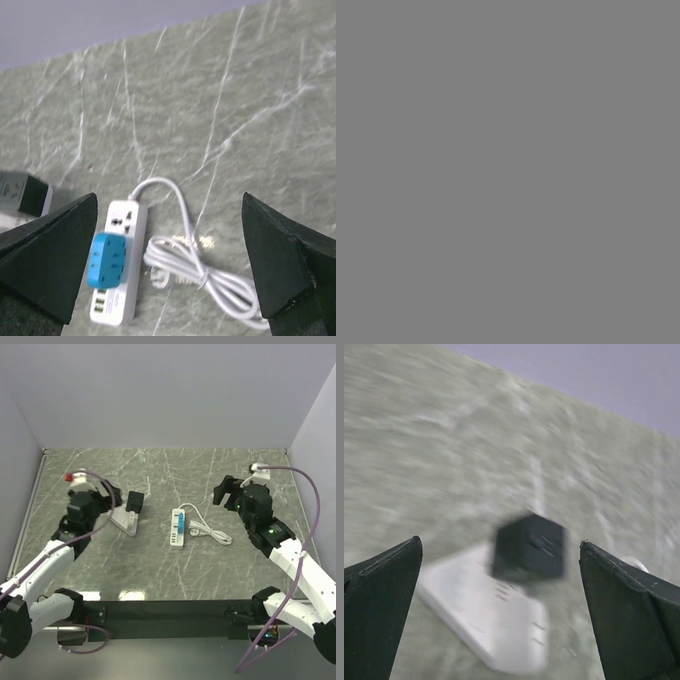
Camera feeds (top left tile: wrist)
the adapter near (x=108, y=260) observed depth = 32.7 cm
camera proximity the strip near (x=111, y=306) vs pixel (x=28, y=190) = The strip near (x=111, y=306)
depth of pixel (x=267, y=169) = 37.2 cm
farther one between pixel (x=31, y=287) and pixel (x=179, y=87) = Pixel (x=179, y=87)
distance camera to pixel (x=203, y=298) = 34.4 cm
nearer to lens (pixel (x=229, y=116) / pixel (x=57, y=283)) = Pixel (x=57, y=283)
